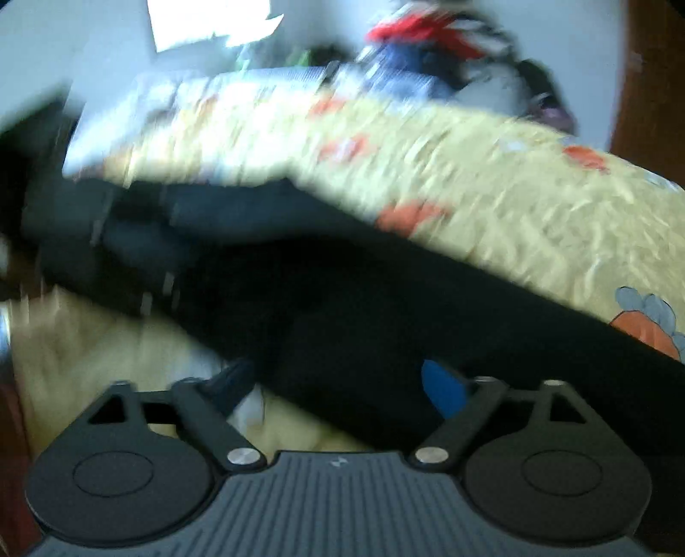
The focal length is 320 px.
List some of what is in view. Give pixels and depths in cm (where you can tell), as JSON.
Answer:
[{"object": "pants", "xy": [385, 309]}, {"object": "bedspread", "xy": [513, 193], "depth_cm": 31.4}, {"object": "bright window", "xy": [205, 21]}]

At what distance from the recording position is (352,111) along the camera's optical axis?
0.61 m

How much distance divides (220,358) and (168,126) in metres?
0.90

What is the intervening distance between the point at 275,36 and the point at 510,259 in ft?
8.56

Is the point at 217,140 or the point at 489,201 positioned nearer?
the point at 489,201

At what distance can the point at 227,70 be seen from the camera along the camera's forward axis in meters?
1.97

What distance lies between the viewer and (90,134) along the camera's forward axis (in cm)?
91.4

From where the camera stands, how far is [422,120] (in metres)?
0.53

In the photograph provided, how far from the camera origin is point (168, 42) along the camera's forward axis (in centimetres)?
154.2

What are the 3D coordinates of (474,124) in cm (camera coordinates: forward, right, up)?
(50.4, 25.1, 30.8)

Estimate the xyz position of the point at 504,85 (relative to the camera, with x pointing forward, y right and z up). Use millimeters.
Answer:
(1422, 977, 1203)

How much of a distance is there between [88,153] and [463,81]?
6.407 feet

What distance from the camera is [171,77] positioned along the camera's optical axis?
1704 millimetres

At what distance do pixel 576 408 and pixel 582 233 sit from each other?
27.5 centimetres

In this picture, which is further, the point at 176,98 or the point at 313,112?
the point at 176,98

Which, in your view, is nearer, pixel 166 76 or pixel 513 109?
pixel 513 109

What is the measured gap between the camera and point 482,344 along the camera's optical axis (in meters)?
0.14

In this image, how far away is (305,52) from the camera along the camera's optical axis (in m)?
2.35
